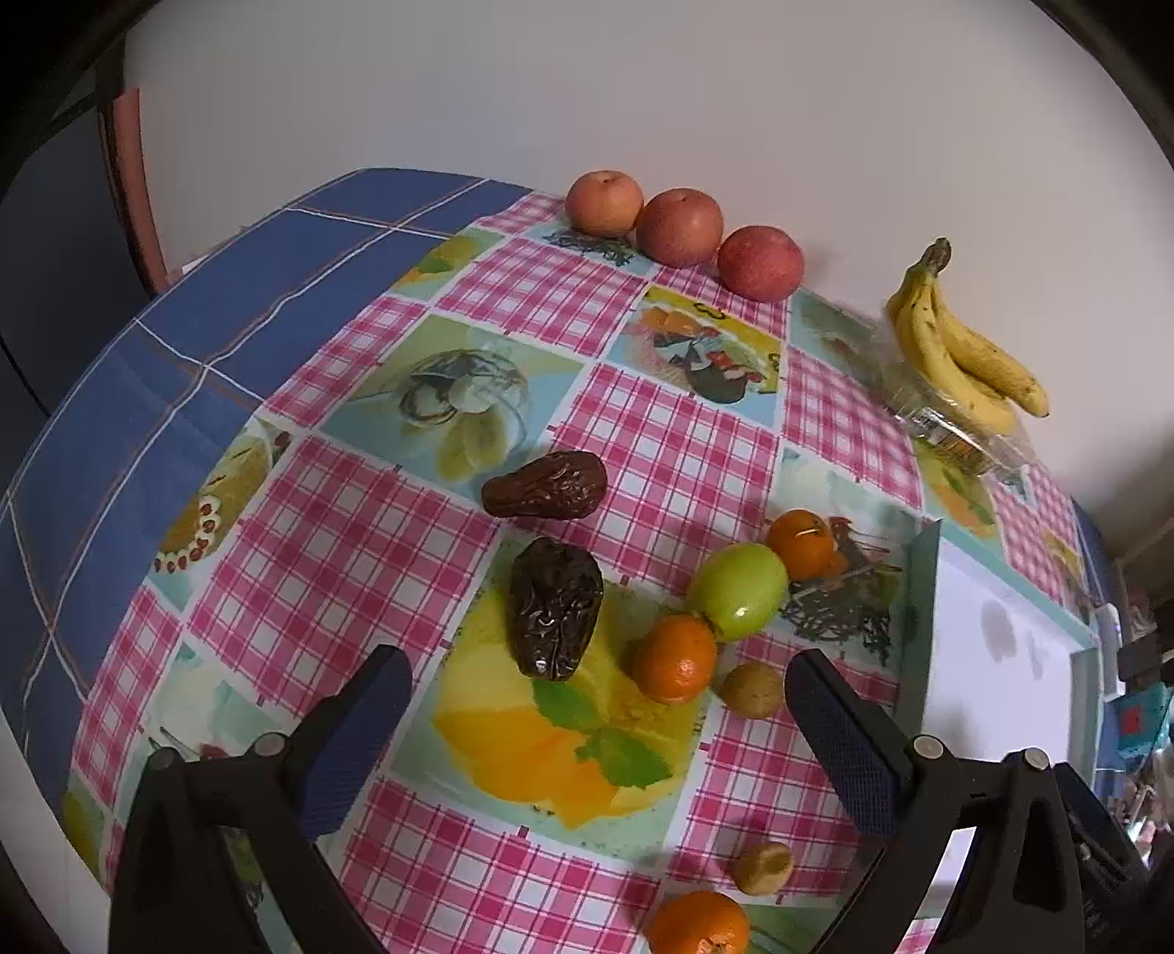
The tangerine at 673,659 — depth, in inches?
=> Looks like 6.2in.
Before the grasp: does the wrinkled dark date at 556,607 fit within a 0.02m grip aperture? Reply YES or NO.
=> NO.
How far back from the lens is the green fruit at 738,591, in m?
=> 0.172m.
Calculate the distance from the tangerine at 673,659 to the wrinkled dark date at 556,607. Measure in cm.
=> Best guess: 4.7cm.
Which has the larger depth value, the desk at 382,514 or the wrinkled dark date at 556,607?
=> The desk is further away.
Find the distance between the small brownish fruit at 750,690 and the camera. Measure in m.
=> Maybe 0.166m.
